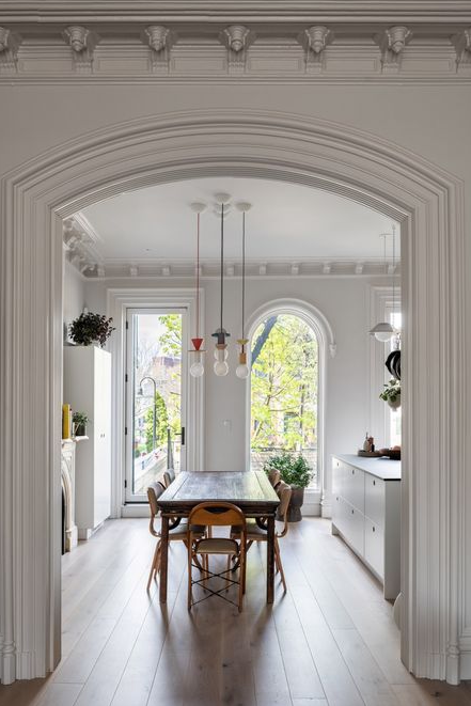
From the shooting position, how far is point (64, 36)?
305cm

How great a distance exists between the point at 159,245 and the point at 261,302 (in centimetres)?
157

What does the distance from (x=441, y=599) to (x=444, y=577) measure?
110 mm

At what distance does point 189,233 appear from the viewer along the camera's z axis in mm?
6435

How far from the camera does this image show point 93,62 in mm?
3171

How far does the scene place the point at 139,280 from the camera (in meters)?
7.74

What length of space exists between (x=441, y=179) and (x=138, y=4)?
171cm

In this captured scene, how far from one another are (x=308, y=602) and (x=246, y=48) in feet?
11.7

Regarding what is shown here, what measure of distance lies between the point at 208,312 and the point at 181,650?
15.8 feet

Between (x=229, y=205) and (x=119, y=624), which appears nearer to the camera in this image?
(x=119, y=624)

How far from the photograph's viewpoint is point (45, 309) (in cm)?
314

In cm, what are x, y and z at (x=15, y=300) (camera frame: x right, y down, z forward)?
(-112, -27, 311)

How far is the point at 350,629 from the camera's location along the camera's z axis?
3.85 metres

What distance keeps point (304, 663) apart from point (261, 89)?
3.05m

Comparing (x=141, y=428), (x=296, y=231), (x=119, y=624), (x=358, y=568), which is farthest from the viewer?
(x=141, y=428)

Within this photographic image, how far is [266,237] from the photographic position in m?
6.64

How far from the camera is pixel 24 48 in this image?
3153 millimetres

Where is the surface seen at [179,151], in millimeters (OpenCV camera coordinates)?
(-292, -1059, 3229)

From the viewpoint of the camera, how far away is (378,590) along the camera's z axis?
15.5 ft

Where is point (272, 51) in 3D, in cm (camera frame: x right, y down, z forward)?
(19, -155, 317)

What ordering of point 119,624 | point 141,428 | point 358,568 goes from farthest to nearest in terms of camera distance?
point 141,428
point 358,568
point 119,624
